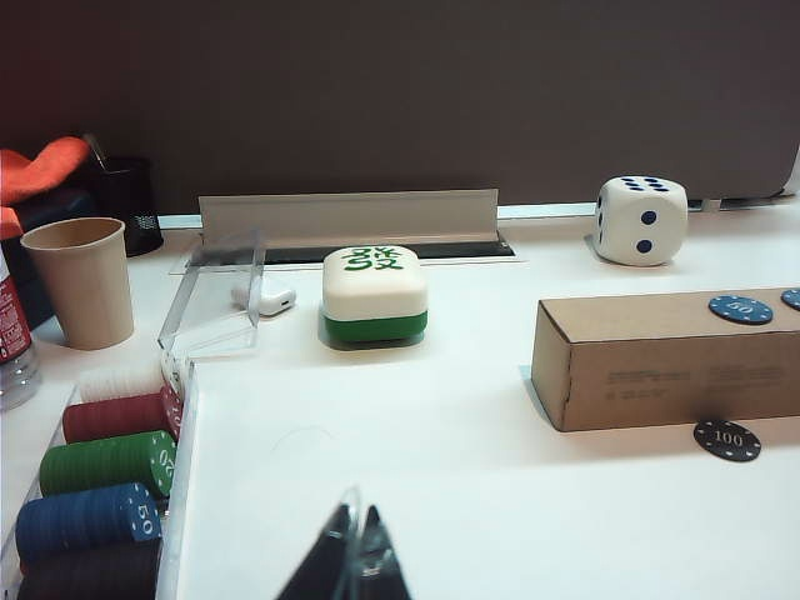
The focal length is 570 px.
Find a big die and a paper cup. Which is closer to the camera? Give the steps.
Big die: at (640, 213), depth ≈ 60.6 cm
Paper cup: at (76, 253), depth ≈ 43.8 cm
Compare the depths: 43.8 < 60.6
Closer: paper cup
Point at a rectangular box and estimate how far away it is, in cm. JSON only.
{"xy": [620, 361], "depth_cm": 35.8}
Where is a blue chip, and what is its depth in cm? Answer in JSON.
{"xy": [740, 309], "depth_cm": 38.2}
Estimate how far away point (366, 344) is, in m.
0.481
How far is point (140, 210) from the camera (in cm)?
67.4
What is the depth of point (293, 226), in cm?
71.8
